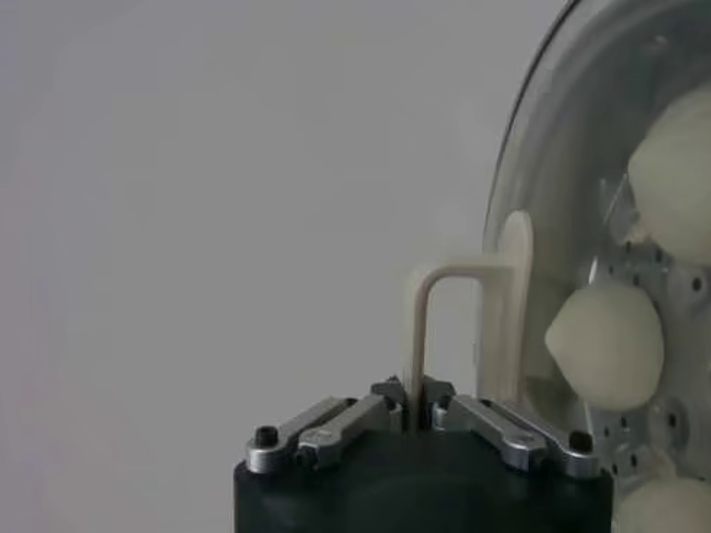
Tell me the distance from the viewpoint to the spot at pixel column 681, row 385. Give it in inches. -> The depth is 9.4 in.
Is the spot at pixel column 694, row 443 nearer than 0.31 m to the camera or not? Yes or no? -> yes
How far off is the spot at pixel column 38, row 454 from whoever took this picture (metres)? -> Close to 0.528 m.
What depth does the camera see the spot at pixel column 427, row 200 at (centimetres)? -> I'd say 47.2 cm.
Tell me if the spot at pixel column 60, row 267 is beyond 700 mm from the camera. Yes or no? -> no
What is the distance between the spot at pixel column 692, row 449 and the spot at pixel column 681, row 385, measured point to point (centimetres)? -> Roughly 3.2 cm.
